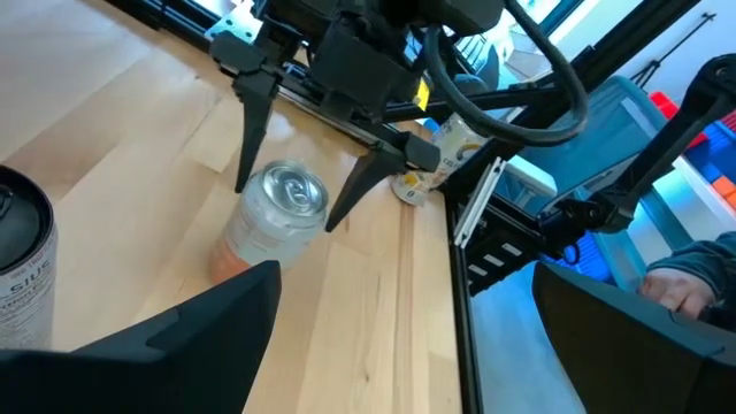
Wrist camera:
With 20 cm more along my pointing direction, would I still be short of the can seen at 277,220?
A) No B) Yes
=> A
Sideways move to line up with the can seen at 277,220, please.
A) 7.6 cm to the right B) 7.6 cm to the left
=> B
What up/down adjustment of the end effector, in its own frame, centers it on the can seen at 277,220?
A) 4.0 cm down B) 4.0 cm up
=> A
